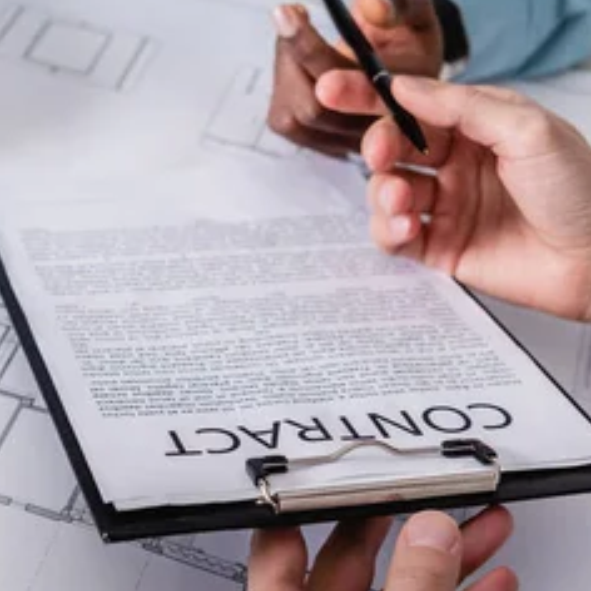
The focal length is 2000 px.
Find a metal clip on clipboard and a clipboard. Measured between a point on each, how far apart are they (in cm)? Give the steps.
Metal clip on clipboard: at (376, 487), depth: about 78.4 cm
Clipboard: at (284, 472), depth: about 79.0 cm
Offset across the image: about 3.6 cm
Depth offset = 79.0 - 78.4 = 0.6 cm
Straight-line distance = sqrt(offset across the image^2 + depth offset^2) = sqrt(3.6^2 + 0.6^2) = 3.6 cm
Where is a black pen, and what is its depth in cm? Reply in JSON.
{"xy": [371, 66], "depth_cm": 97.5}
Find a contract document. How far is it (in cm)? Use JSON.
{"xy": [266, 356], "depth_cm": 85.8}
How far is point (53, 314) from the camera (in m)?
0.872
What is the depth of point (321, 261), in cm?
93.1
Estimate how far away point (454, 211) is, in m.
0.962
